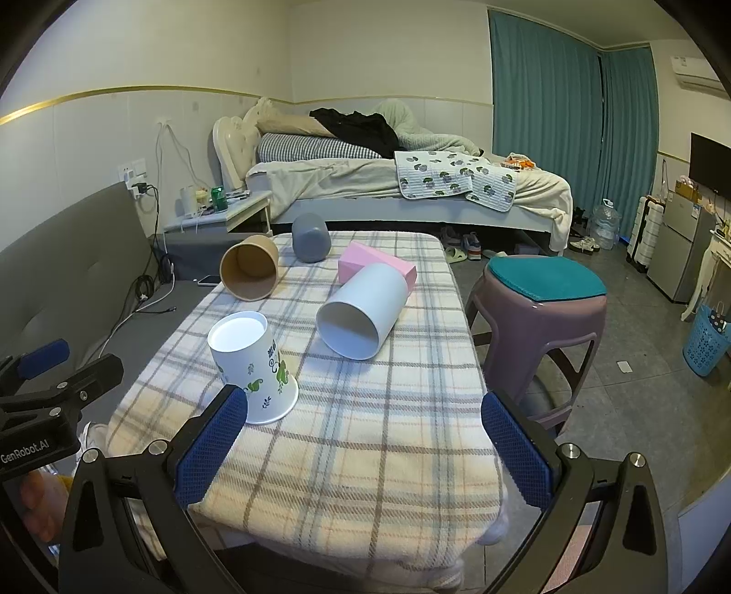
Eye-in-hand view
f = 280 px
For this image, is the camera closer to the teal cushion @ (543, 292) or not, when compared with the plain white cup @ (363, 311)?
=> No.
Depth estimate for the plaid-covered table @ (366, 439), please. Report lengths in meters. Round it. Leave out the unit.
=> 0.21
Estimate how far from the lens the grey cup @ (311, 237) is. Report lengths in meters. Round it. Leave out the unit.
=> 0.47
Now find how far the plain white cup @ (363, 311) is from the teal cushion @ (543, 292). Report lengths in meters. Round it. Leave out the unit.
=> 0.41
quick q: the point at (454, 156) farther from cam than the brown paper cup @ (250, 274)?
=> Yes.
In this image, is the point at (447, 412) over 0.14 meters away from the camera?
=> Yes.
